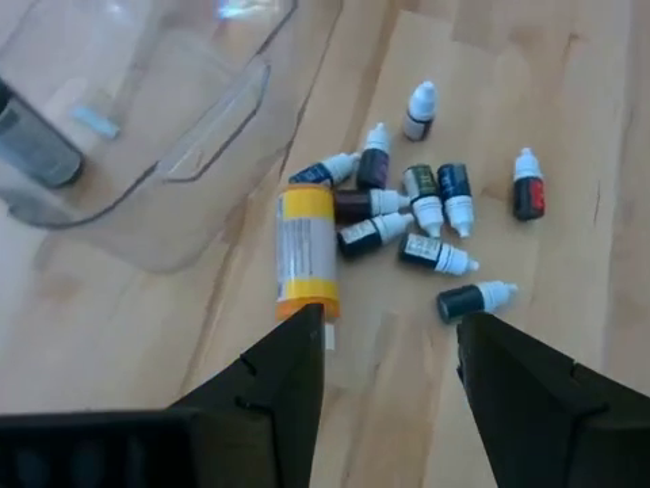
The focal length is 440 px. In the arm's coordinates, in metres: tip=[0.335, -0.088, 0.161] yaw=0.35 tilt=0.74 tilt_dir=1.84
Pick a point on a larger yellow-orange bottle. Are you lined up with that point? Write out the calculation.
Larger yellow-orange bottle: pixel (305, 251)
Where the gripper would land if lowered straight down: (354, 384)
Offset right in the picture: about -0.030 m
Offset up in the picture: about 0.067 m
Picture right, in the arm's axes = (cos(yaw), sin(yaw)) = (cos(0.35), sin(0.35)) = (0.939, 0.343)
Picture up, in the arm's axes = (-sin(yaw), cos(yaw)) = (-0.343, 0.939)
Move = offset right * picture right + offset up * picture up = -0.030 * (0.939, 0.343) + 0.067 * (-0.343, 0.939) = (-0.051, 0.053) m
New position = tip + move = (0.335, -0.088) + (-0.051, 0.053) = (0.284, -0.035) m
Length of the move = sqrt((-0.051)^2 + 0.053^2) = 0.074 m
Lined up (within 0.02 m)? 0.074 >= 0.02, so no
